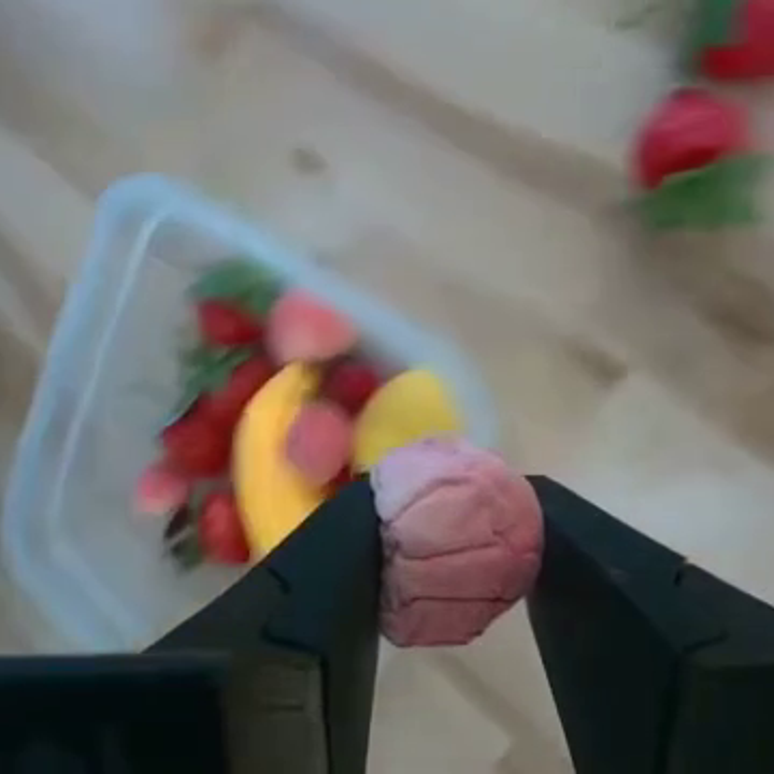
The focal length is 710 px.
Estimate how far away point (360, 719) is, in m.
0.075
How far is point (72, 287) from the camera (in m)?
0.372
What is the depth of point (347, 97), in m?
0.279
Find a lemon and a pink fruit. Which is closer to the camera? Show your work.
Lemon: at (409, 409), depth ≈ 23.6 cm
Pink fruit: at (454, 536), depth ≈ 9.4 cm
Comparison: 9.4 < 23.6
Closer: pink fruit
